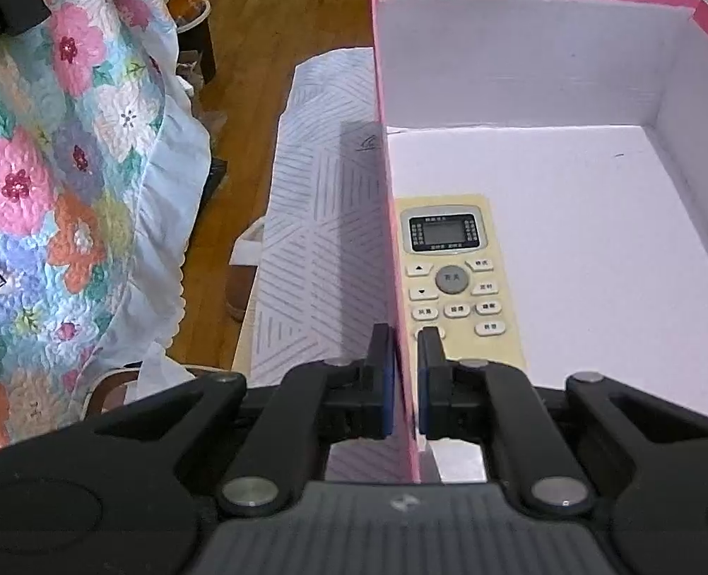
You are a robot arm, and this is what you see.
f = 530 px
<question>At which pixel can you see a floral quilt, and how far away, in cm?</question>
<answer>7,176, 58.3 centimetres</answer>
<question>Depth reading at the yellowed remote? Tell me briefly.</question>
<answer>25.1 centimetres from the camera.</answer>
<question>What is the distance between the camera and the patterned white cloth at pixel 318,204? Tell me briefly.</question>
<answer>Around 29.0 centimetres.</answer>
